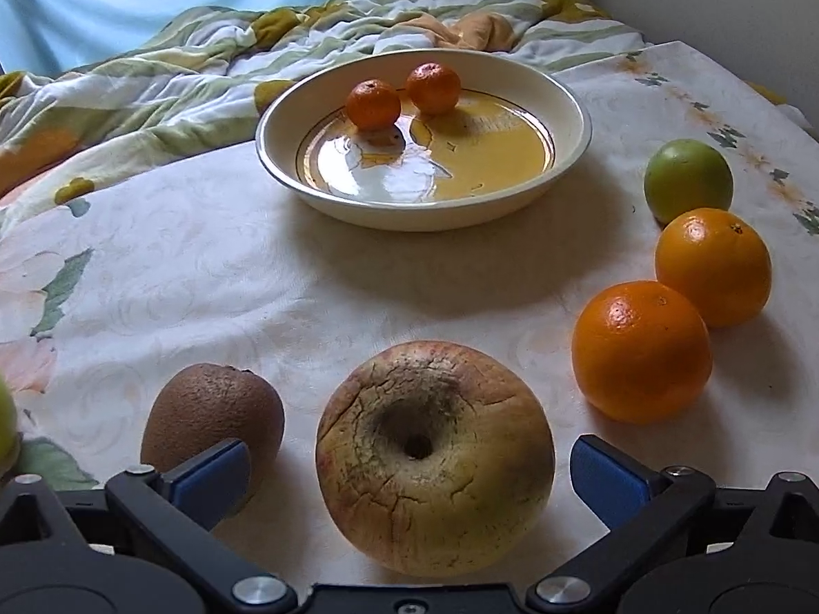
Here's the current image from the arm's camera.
<question>Give me the depth of the green apple seen at [688, 181].
A: 53 mm B: 234 mm C: 112 mm</question>
<answer>B: 234 mm</answer>
<question>Give me the depth of the brown kiwi seen at [211, 419].
A: 42 mm B: 22 mm C: 162 mm D: 83 mm</question>
<answer>C: 162 mm</answer>
<question>Give me the depth of the cream bowl seen at [288, 119].
A: 1487 mm B: 308 mm C: 677 mm</question>
<answer>B: 308 mm</answer>
<question>Give me the depth of the rumpled quilt seen at [65, 106].
A: 668 mm B: 223 mm C: 386 mm D: 1155 mm</question>
<answer>A: 668 mm</answer>
<question>Give me the depth of the wrinkled yellow apple seen at [435, 457].
A: 587 mm B: 128 mm C: 274 mm D: 1258 mm</question>
<answer>B: 128 mm</answer>
<question>Would you mind estimating how wide the wrinkled yellow apple seen at [435, 457] is?
A: 44 mm B: 66 mm</question>
<answer>B: 66 mm</answer>
